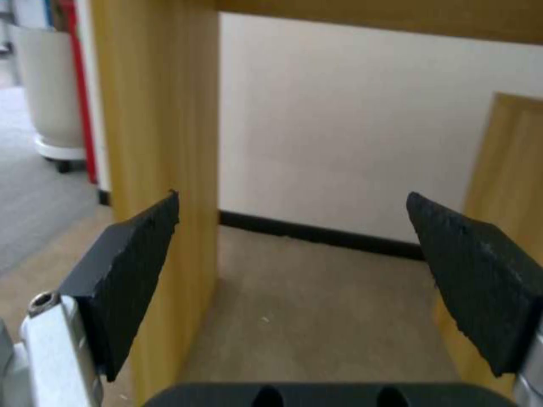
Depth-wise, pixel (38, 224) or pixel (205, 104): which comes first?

The nearer one is pixel (205, 104).

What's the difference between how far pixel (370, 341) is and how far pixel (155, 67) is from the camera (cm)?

About 34.7 centimeters.

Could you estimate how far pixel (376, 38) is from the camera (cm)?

Maybe 85.0 centimeters.

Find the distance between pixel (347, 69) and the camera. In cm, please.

Estimated at 89.1 centimeters.

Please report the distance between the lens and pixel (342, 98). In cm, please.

Somewhere near 92.0 centimeters.

